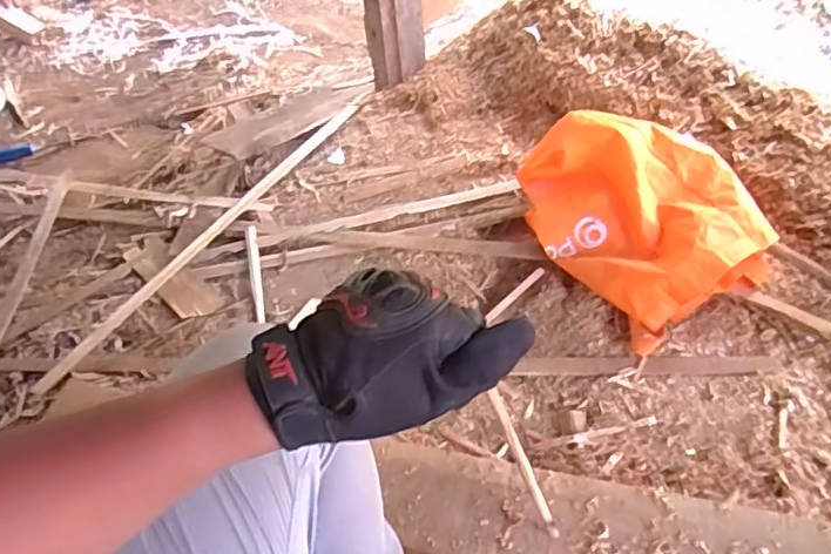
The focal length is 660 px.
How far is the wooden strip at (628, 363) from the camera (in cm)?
85.0
